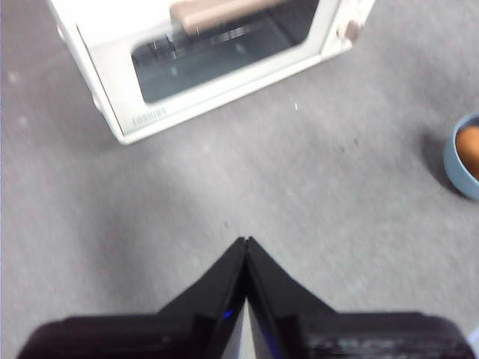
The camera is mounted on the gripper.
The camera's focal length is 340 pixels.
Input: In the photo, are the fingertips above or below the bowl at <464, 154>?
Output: The fingertips appear below the bowl at <464, 154> in the photo.
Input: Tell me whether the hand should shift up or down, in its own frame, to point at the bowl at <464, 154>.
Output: It's down in the gripper's frame.
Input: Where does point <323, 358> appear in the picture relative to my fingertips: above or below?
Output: In the picture, point <323, 358> is below the fingertips.
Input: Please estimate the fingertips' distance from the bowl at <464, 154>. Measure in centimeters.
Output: The bowl at <464, 154> is 41.4 cm away.
